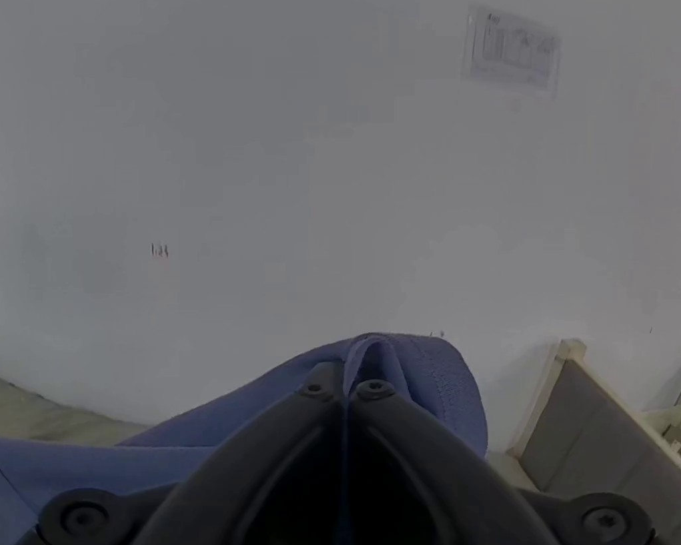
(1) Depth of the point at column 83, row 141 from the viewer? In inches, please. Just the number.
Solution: 25.1
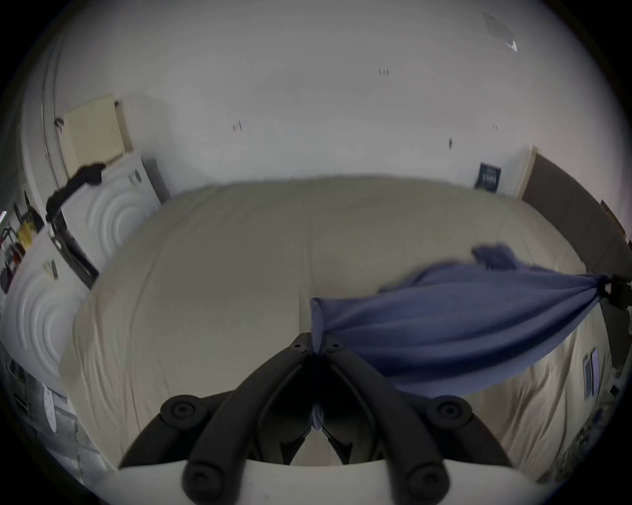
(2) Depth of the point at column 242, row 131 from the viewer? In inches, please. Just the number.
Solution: 28.5
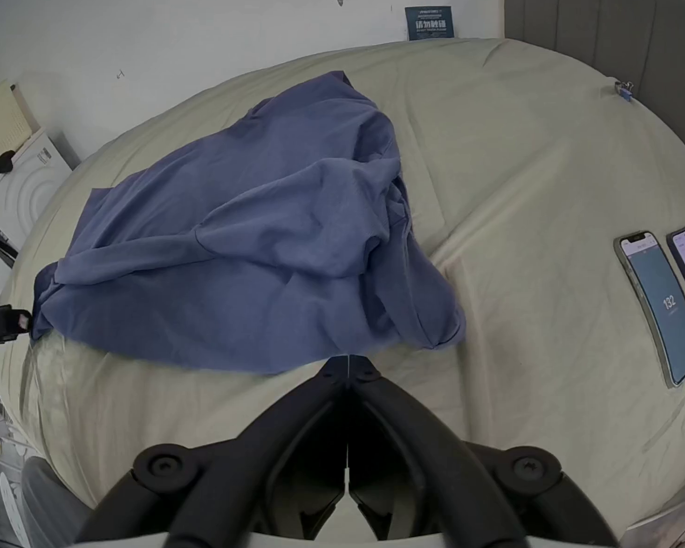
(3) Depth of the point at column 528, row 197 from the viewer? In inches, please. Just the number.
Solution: 7.7
